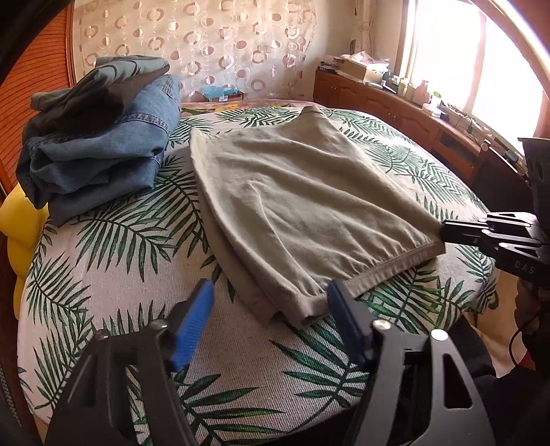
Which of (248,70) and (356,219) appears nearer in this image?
(356,219)

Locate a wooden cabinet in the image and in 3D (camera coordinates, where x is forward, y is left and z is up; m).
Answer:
[395,106], at (1.146, -0.909, 0.901)

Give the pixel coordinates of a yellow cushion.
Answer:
(21, 223)

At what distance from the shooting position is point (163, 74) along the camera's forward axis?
0.736 ft

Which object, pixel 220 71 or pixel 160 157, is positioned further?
pixel 220 71

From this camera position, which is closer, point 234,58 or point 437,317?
point 437,317

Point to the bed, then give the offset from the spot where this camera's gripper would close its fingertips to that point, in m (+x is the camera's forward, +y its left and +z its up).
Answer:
(113, 247), offset (0.017, 0.134, 0.021)

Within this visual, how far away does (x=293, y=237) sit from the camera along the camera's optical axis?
5.89 inches

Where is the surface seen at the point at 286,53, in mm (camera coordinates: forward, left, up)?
(1531, -158, 1734)

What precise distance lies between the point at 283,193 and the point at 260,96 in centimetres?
210.5

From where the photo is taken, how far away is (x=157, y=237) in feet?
0.52

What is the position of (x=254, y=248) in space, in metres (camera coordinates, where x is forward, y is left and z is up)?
(0.141, 0.010, -0.012)

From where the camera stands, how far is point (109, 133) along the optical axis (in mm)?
138

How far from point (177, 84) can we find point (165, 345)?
1.107ft

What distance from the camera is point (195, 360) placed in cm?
10.1

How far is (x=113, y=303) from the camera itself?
11.6 centimetres

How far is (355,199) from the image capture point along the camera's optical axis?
0.17 m

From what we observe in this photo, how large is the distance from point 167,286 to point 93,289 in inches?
2.69

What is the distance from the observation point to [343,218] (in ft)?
0.52

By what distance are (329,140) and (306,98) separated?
87.03 inches
